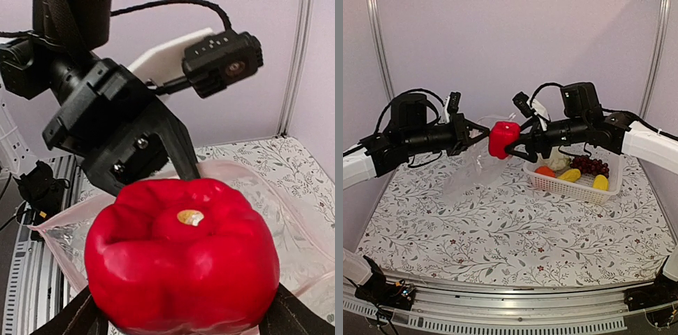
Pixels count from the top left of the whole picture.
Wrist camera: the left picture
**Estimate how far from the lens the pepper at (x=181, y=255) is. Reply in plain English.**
The distance from the camera to the pepper at (x=181, y=255) is 6.8 cm.

